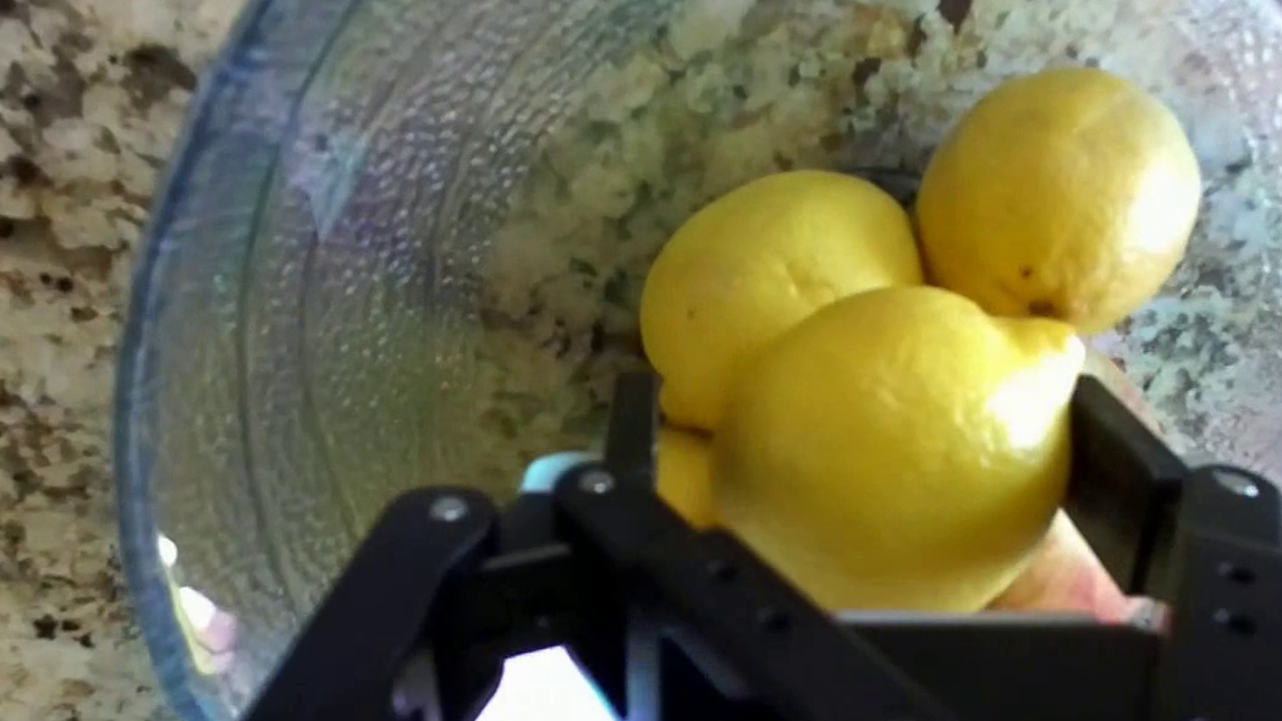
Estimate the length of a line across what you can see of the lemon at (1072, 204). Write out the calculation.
Physical size ≈ 5.5 cm
Edges: (950, 137), (1179, 262)
Apparent size = √((1179 − 950)² + (262 − 137)²) = 261 px
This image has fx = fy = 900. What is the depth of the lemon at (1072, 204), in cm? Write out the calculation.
Distance = focal length × physical size ÷ apparent size = 900 × 5.5 ÷ 261 = 19.0 cm
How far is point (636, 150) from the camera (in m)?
0.221
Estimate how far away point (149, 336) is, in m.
0.119
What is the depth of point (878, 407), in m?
0.151
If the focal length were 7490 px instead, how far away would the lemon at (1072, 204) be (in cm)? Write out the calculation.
Distance = focal length × physical size ÷ apparent size = 7490 × 5.5 ÷ 261 = 157.8 cm
